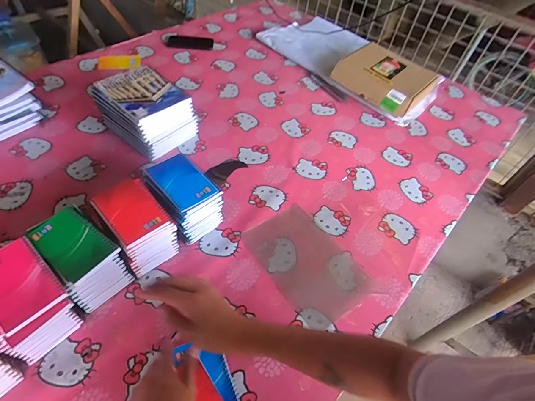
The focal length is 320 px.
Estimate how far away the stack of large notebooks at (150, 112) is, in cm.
81.4
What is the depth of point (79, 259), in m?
0.503
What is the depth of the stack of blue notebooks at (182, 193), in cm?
64.1
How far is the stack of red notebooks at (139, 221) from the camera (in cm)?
59.8
